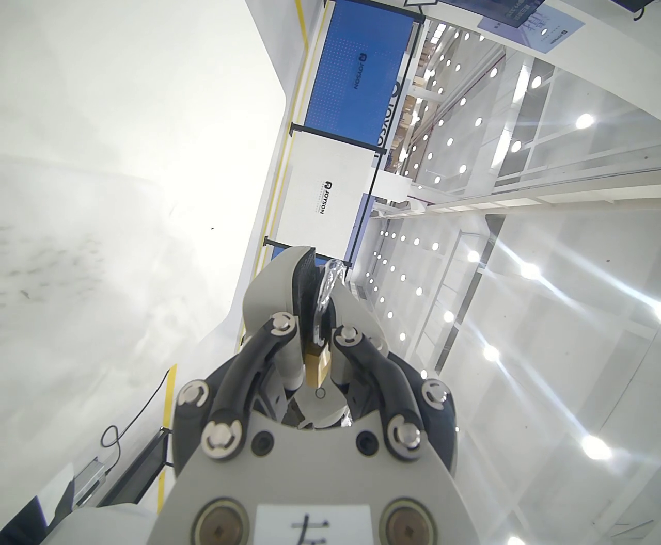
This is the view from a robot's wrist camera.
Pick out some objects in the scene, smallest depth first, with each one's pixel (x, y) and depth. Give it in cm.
- blue partition panel: [364, 47]; 286.5 cm
- white partition panel: [326, 188]; 324.7 cm
- ceiling light: [529, 271]; 394.8 cm
- ceiling light: [490, 353]; 422.0 cm

